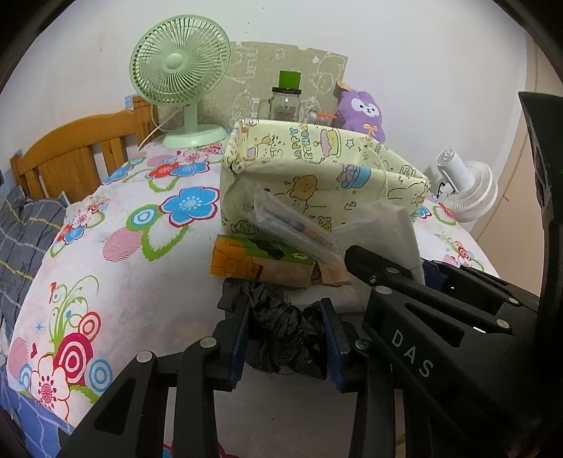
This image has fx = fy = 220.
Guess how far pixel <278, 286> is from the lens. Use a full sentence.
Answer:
Measured from the camera, pixel <278, 286> is 6.1 inches away.
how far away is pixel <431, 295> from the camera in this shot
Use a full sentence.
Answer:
The estimated depth of pixel <431, 295> from the camera is 2.8 inches.
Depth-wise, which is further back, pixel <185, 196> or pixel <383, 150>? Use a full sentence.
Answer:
Of pixel <185, 196> and pixel <383, 150>, the more remote from the camera is pixel <185, 196>.
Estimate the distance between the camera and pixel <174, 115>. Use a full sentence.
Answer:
The image puts pixel <174, 115> at a depth of 20.1 inches.
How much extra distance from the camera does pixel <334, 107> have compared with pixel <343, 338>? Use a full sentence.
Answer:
From the camera, pixel <334, 107> is more distant than pixel <343, 338> by 19.1 inches.
